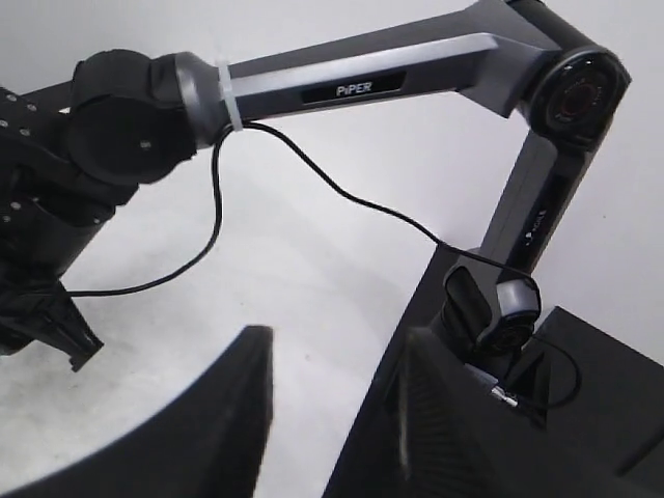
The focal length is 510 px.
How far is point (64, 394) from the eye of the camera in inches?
17.88

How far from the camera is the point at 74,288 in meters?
0.536

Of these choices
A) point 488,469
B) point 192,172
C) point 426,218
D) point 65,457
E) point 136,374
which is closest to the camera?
point 488,469

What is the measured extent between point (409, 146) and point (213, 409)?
0.759 m

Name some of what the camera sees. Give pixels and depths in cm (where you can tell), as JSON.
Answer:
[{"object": "cloth", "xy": [312, 281], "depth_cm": 66.7}, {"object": "black cable", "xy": [342, 191]}]

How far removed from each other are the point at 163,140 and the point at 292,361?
0.326 m

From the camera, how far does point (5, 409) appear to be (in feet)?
1.404

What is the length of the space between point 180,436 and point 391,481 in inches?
18.77

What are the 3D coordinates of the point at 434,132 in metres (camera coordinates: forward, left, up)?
(0.780, -0.154, 0.144)

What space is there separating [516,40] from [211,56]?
65.5 centimetres

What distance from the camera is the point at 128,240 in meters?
0.610

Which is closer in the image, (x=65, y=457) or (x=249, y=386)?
(x=249, y=386)

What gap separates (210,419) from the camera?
0.251ft

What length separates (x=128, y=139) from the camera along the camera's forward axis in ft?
1.008

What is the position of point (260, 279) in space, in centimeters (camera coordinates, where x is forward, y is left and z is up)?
(63.7, 8.9, -6.6)

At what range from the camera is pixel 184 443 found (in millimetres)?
70

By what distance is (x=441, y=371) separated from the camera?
0.308 ft

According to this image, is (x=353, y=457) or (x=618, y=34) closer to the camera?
(x=353, y=457)
